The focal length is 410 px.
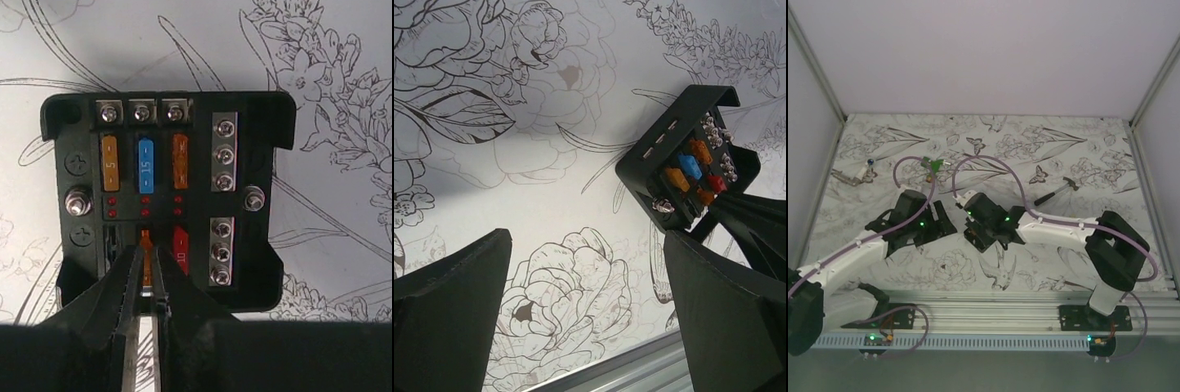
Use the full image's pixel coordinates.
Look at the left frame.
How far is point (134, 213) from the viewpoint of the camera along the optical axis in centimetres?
15.7

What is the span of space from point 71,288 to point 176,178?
6.1 cm

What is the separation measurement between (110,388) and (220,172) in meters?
0.10

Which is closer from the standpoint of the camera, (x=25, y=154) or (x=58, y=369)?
(x=58, y=369)

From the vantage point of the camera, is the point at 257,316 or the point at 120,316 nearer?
the point at 120,316

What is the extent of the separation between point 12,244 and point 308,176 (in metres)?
0.14

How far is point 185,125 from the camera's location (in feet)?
0.50

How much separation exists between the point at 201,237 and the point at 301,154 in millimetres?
62

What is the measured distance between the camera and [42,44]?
16.0 cm

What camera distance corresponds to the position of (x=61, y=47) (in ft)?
0.53

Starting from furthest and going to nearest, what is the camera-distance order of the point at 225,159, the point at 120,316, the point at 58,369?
the point at 225,159, the point at 120,316, the point at 58,369

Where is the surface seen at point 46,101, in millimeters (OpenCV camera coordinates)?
(-51, -32, 137)

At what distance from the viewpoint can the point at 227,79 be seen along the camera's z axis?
175mm

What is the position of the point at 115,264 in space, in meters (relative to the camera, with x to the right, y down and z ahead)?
(-0.023, 0.020, 0.116)

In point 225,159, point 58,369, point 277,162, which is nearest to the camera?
point 58,369

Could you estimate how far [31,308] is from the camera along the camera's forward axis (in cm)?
18.7

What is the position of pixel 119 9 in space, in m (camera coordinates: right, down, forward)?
(-0.030, -0.073, 0.161)

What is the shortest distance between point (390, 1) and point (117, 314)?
168 mm

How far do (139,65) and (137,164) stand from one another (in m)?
0.04

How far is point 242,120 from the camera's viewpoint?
0.15m

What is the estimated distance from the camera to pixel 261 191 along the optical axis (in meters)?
0.17

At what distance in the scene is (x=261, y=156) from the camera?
16.5cm

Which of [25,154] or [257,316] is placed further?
[257,316]
